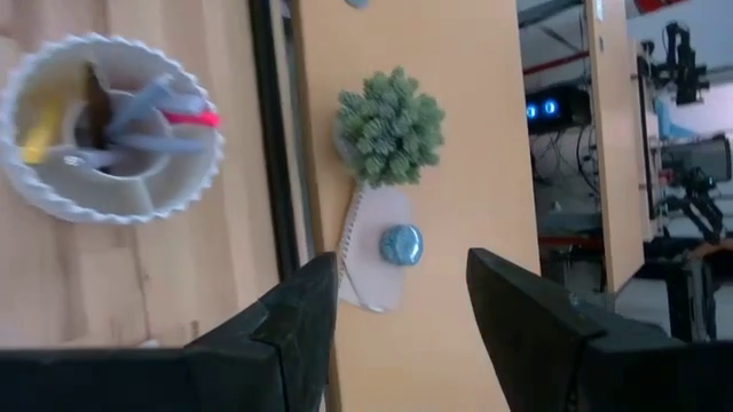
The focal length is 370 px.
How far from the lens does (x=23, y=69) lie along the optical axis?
19.8 centimetres

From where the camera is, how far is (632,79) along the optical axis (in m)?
2.040

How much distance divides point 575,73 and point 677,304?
161.3 centimetres

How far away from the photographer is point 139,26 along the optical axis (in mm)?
344

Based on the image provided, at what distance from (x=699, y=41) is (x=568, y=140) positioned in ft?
4.894

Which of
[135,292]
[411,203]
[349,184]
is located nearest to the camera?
[135,292]

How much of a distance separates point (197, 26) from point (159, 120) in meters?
0.181

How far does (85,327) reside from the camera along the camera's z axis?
1.006ft

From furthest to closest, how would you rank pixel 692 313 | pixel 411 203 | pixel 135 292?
pixel 692 313
pixel 411 203
pixel 135 292

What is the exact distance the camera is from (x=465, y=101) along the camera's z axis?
0.756 m

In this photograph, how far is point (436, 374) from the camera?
2.150ft

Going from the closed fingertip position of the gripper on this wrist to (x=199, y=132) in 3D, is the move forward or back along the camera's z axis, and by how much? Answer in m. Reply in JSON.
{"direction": "forward", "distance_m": 0.156}

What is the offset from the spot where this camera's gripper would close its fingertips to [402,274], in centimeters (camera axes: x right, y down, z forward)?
(4.6, 9.1, 48.1)

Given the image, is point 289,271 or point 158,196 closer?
point 158,196

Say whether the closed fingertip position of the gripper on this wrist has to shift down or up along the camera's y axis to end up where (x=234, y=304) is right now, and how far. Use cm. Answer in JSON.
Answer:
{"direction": "down", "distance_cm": 8.9}

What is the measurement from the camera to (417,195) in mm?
633

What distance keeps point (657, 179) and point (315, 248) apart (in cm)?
267.7

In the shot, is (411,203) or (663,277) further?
(663,277)

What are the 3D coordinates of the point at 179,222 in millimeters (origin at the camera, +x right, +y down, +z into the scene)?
(-184, 17, 363)

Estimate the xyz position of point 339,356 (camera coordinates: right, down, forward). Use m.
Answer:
(-0.037, 0.206, 0.503)

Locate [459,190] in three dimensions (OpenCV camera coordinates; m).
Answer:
(0.183, -0.029, 0.728)

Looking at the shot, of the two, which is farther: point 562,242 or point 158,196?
point 562,242

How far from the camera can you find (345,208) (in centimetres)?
52.1

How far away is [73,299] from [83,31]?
226 millimetres

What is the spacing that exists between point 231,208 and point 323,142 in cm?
15.8

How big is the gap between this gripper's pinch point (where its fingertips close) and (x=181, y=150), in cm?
21.9

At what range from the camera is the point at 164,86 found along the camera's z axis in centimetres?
24.9
